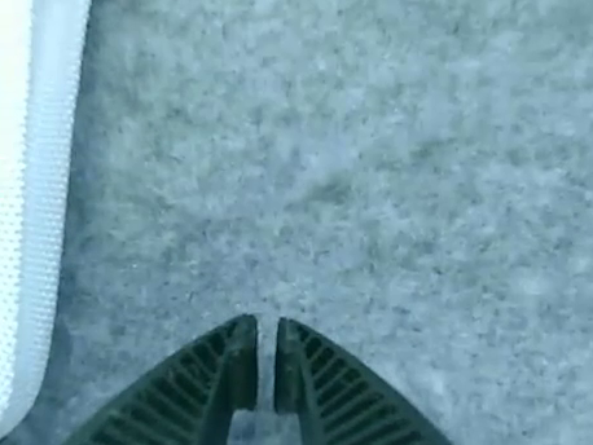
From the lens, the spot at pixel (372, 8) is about 14 centimetres away.
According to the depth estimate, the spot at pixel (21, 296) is 12 centimetres from the camera.
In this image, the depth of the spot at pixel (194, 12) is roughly 14 centimetres.
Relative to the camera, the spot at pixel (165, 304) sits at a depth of 13 centimetres.
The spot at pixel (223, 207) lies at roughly 13 centimetres from the camera.
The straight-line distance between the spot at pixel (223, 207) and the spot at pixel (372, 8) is 6 centimetres.
